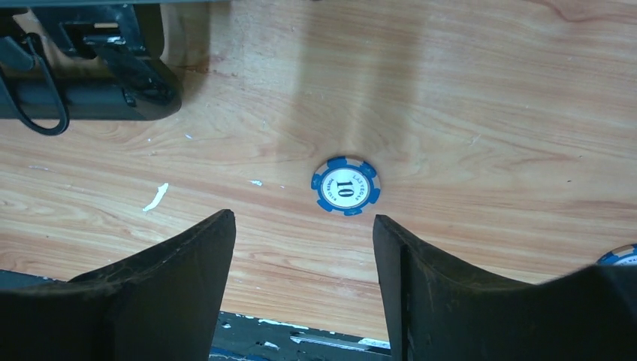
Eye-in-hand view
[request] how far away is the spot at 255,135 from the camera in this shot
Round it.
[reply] About 18cm from the camera.
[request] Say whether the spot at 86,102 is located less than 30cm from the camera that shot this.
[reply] yes
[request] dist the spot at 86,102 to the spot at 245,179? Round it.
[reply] ~9cm
